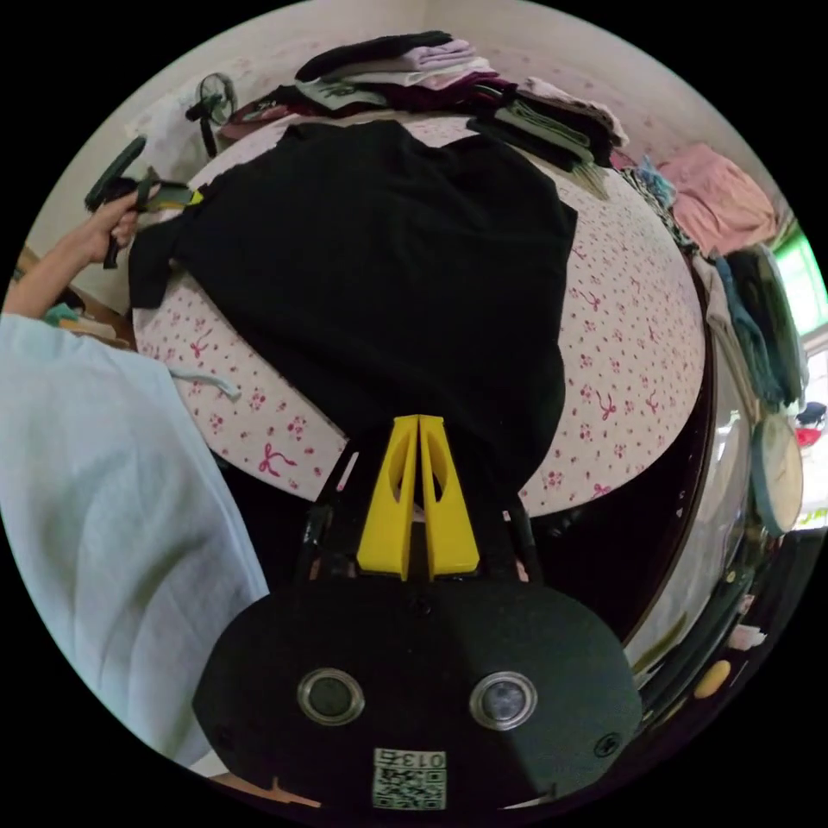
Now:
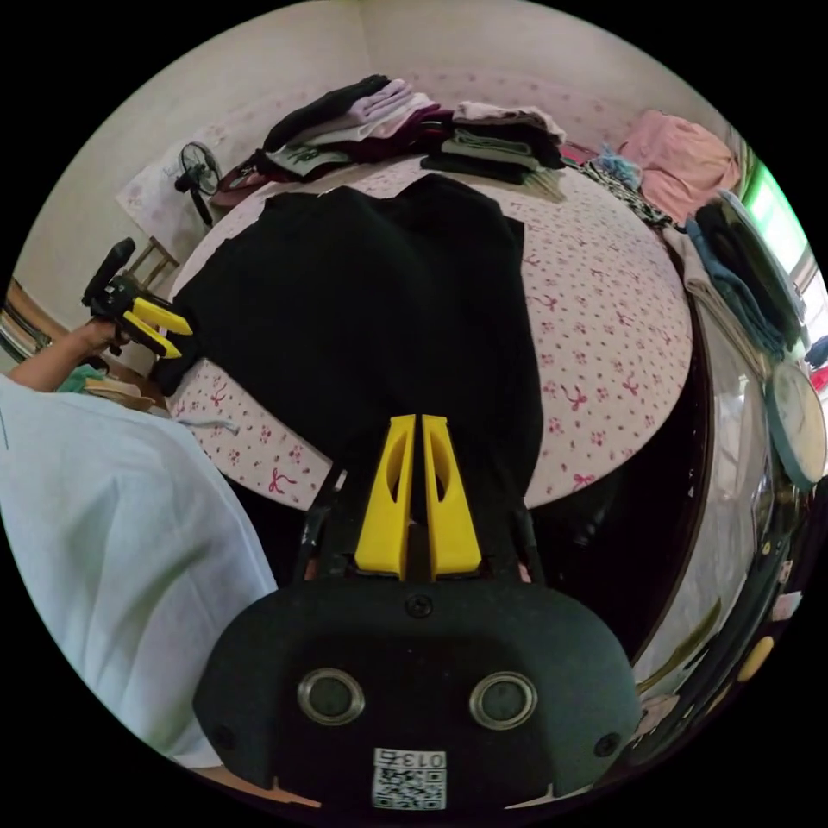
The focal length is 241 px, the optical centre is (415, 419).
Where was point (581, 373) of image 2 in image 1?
[614, 382]
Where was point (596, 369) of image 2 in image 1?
[627, 381]
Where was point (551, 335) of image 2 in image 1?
[592, 336]
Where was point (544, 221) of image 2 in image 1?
[591, 215]
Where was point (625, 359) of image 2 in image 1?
[651, 376]
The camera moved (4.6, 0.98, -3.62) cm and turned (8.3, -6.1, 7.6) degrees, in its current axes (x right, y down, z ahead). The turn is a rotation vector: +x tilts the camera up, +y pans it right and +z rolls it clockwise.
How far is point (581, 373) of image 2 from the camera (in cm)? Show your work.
In image 1: (614, 382)
Lens distortion: too large to triangulate
Depth by eye ~ 21.7 cm
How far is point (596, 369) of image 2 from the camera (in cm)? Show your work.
In image 1: (627, 381)
Lens distortion: too large to triangulate
Depth by eye ~ 21.7 cm
